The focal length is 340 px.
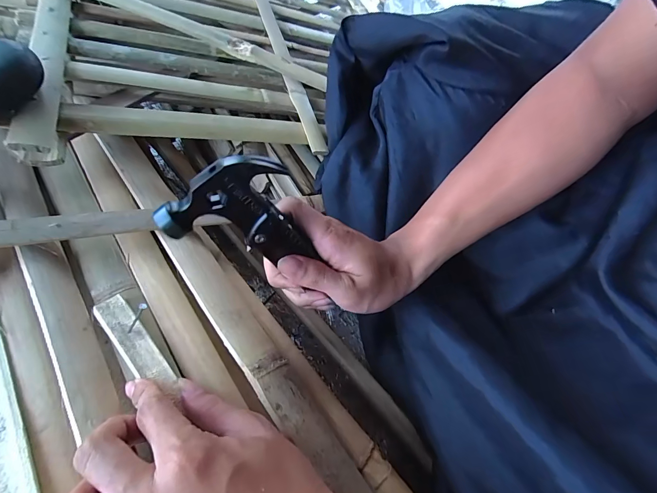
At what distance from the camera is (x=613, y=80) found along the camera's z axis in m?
0.25

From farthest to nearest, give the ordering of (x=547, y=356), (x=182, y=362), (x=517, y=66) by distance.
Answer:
1. (x=517, y=66)
2. (x=547, y=356)
3. (x=182, y=362)

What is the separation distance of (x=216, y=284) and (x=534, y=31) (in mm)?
404

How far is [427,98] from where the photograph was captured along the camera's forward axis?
0.35 meters

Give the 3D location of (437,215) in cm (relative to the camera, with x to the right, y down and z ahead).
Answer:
(9.3, -2.7, 29.2)

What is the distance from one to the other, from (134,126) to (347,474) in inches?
13.27

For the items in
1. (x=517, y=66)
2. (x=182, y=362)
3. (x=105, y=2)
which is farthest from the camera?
(x=105, y=2)

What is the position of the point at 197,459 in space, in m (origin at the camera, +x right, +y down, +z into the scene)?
(-0.062, 0.101, 0.163)

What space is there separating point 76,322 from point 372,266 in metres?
0.21

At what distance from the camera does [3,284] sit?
24.0 centimetres

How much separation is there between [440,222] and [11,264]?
1.078 ft

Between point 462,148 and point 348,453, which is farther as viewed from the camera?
point 462,148

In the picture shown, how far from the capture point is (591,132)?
0.27 metres

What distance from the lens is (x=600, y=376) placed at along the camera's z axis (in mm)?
273

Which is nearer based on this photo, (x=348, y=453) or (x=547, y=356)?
(x=348, y=453)

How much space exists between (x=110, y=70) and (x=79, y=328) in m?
0.26

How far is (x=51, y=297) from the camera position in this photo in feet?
0.78

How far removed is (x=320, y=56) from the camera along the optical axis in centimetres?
50.5

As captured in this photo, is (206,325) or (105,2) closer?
(206,325)

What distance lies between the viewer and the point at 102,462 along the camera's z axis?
0.16 metres

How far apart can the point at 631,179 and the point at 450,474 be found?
293 millimetres

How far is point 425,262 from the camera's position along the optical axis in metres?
0.29

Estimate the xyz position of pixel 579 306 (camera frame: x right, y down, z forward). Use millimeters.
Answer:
(231, 55, 315)
